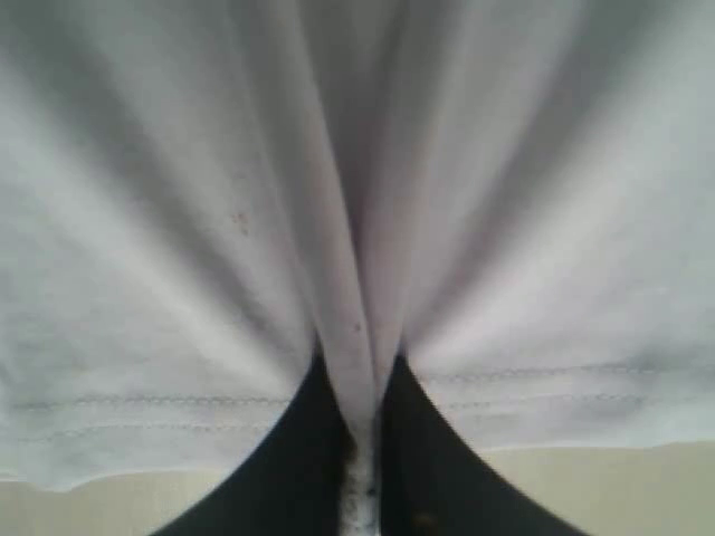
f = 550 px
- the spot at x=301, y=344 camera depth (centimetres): 11.7
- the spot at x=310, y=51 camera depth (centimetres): 9.1
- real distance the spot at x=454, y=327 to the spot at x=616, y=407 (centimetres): 4.4
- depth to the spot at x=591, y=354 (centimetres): 12.4
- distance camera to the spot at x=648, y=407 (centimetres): 12.7
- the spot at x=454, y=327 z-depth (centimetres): 11.8
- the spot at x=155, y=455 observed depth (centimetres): 13.0
